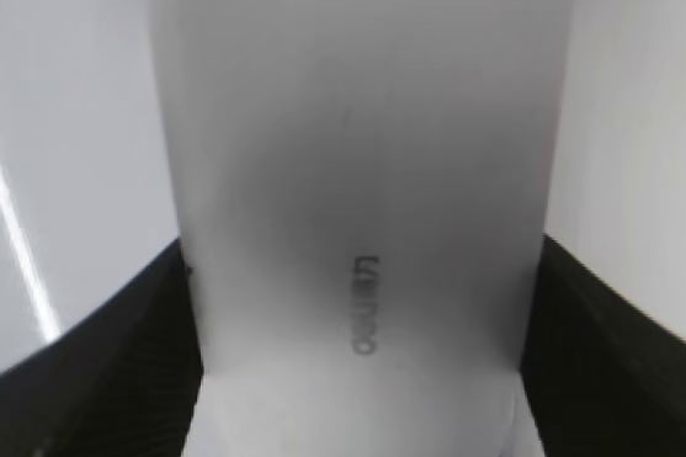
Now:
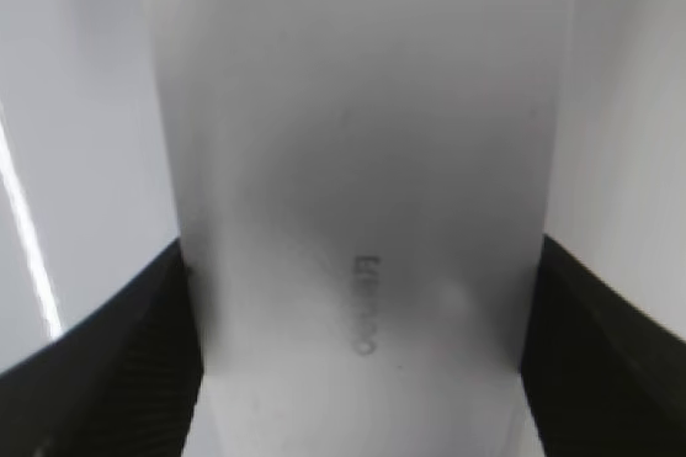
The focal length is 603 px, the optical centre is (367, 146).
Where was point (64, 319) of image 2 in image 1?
[123, 233]
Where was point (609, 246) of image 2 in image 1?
[600, 128]
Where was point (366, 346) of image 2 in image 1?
moved
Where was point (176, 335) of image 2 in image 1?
on the gripper
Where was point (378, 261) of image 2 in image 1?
moved
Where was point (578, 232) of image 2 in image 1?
[573, 116]
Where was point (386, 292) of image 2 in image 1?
moved
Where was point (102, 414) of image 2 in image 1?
on the gripper
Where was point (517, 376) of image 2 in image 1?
on the gripper
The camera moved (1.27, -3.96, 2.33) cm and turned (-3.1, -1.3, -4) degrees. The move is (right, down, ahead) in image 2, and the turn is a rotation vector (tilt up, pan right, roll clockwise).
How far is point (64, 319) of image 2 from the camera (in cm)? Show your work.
In image 1: (123, 233)
Lens distortion: small
With the camera's turn undone = (123, 233) rotated by (3.1, 1.3, 4) degrees = (136, 183)
Parallax in y = 183 − 319 = -136 px
Pixels from centre = 183 − 146 = 37 px
Depth = (focal length × move down − pixels from centre × move ahead) / parallax = (603 × (-3.96) − 37 × 2.33) / (-136) = (-2387.88 − 86.21) / (-136) = -2474.09 / (-136) = 18.2 cm
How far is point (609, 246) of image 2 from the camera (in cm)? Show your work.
In image 1: (600, 128)
Lens distortion: small
With the camera's turn undone = (600, 128) rotated by (3.1, 1.3, 4) degrees = (618, 112)
Parallax in y = 112 − 246 = -134 px
Pixels from centre = 112 − 146 = -34 px
Depth = (focal length × move down − pixels from centre × move ahead) / parallax = (603 × (-3.96) − (-34) × 2.33) / (-134) = (-2387.88 − (-79.22)) / (-134) = -2308.66 / (-134) = 17.2 cm
